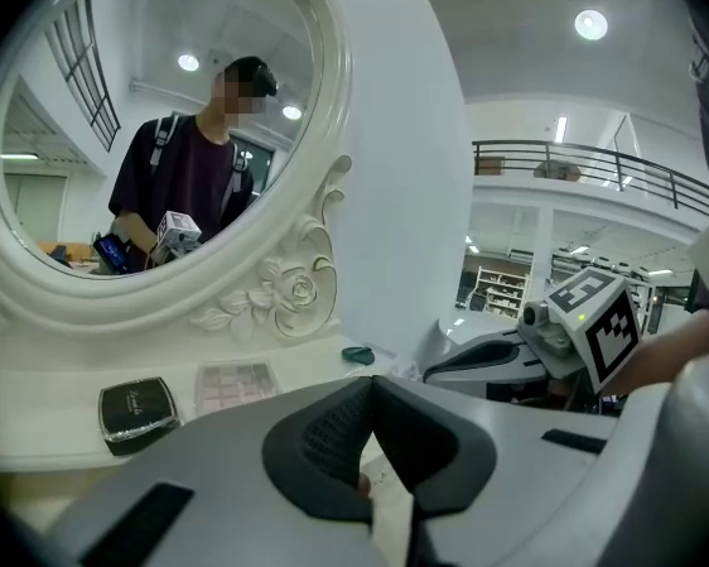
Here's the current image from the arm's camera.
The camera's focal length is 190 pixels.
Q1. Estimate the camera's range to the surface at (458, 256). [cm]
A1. 126.1 cm.

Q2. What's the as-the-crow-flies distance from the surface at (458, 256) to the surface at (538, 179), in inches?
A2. Roughly 107.2 in.

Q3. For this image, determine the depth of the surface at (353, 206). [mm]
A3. It's roughly 380 mm from the lens.

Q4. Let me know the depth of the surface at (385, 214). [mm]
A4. I'd say 470 mm.

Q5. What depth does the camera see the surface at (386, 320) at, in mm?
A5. About 592 mm from the camera.

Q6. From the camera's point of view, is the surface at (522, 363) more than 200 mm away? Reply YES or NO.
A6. NO

